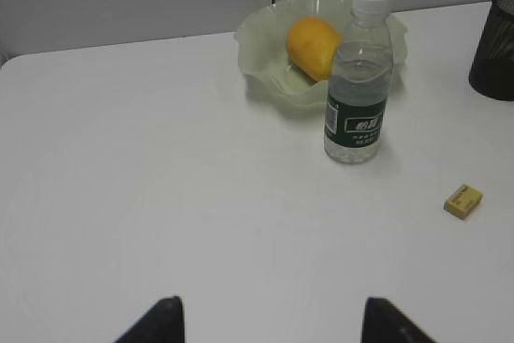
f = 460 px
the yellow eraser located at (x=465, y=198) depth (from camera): 17 inches
